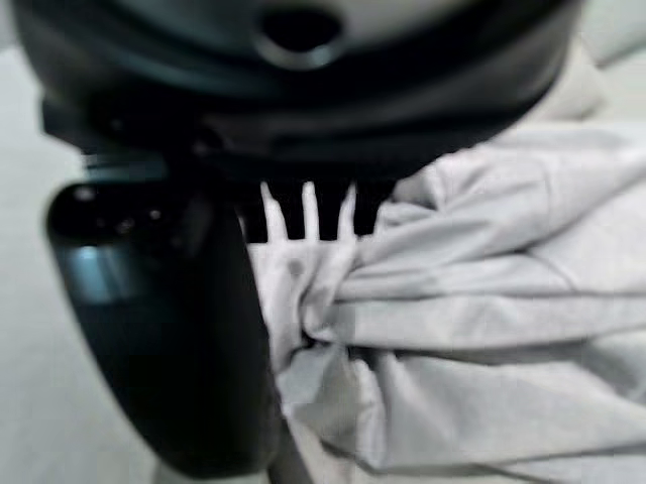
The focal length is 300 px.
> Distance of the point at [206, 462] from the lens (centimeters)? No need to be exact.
About 8 centimeters.
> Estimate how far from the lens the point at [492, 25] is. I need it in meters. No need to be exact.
It's about 0.04 meters away.
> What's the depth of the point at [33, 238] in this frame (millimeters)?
Around 171 millimeters.
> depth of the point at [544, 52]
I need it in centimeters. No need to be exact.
Around 5 centimeters.
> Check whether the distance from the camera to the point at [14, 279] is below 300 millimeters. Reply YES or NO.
YES
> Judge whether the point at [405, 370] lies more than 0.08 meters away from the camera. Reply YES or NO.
YES
